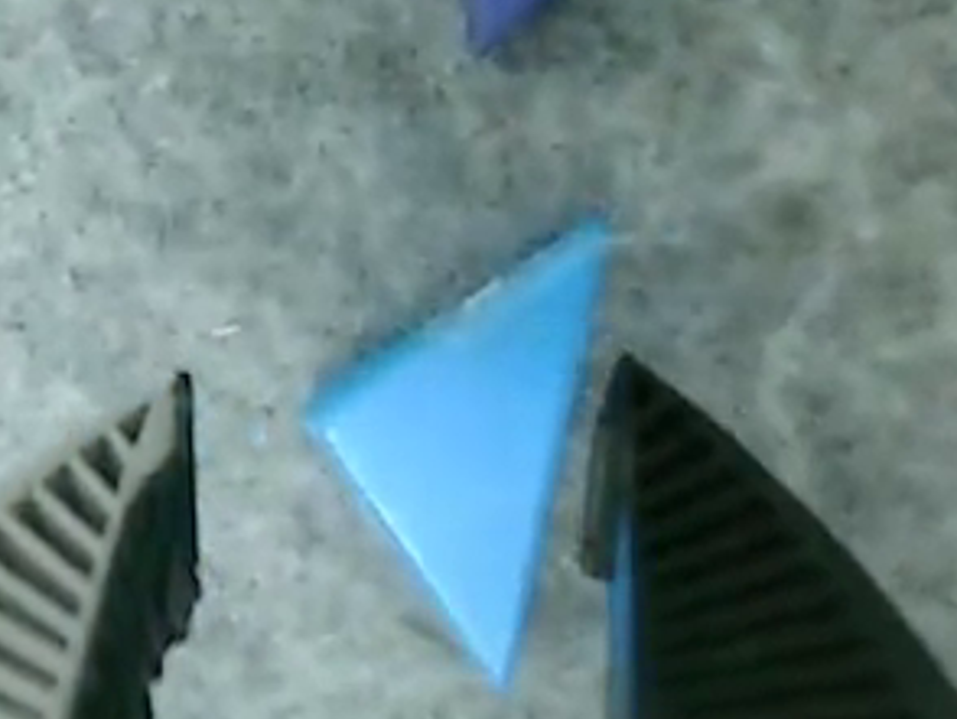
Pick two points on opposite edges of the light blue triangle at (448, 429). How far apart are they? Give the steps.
Physical size ≈ 2.5 cm
Opposite edges: (313, 398), (561, 456)
Apparent size = √((561 − 313)² + (456 − 398)²) = 255 px
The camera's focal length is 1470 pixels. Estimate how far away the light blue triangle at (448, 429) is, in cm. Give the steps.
Depth = focal length × physical size / apparent size = 1470 × 2.5 / 255 = 14.4 cm
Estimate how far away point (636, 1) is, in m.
0.141
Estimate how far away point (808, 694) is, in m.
0.093
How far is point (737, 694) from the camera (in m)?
0.094
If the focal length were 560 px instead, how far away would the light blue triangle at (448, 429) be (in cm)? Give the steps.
Depth = focal length × physical size / apparent size = 560 × 2.5 / 255 = 5.5 cm
